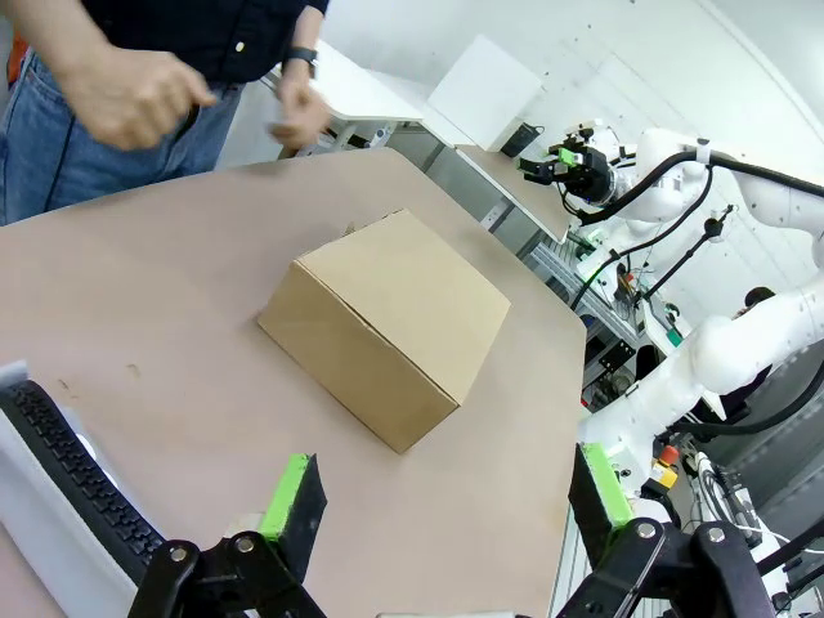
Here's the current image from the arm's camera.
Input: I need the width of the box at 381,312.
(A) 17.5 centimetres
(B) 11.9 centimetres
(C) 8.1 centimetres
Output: A
